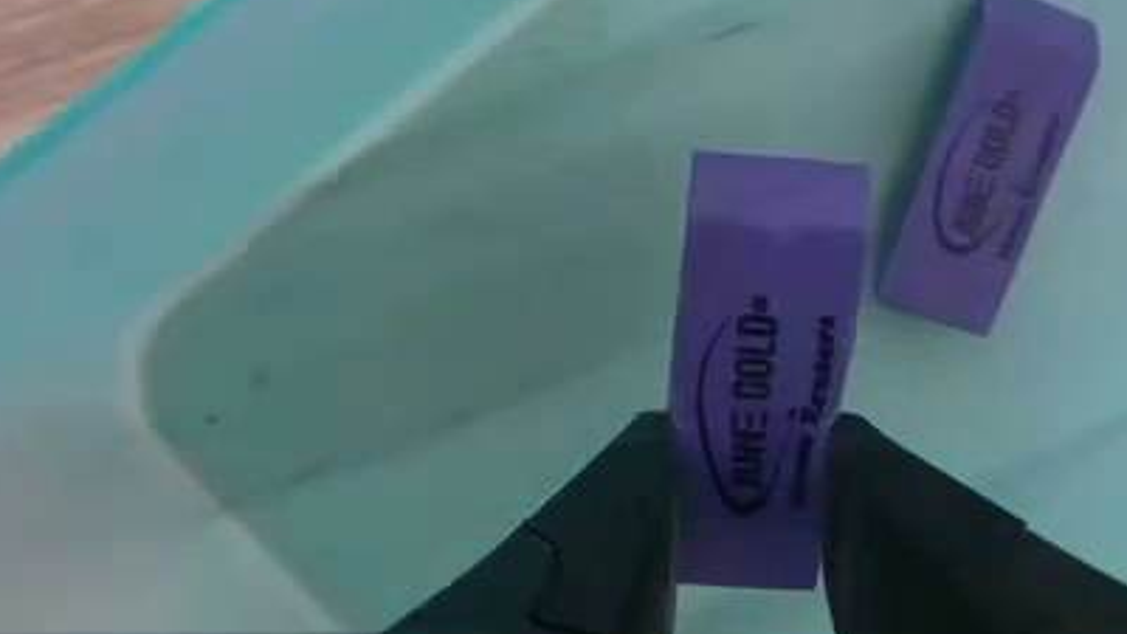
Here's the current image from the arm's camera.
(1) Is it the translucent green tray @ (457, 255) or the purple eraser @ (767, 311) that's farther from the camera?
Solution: the translucent green tray
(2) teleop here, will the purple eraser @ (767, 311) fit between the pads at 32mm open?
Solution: yes
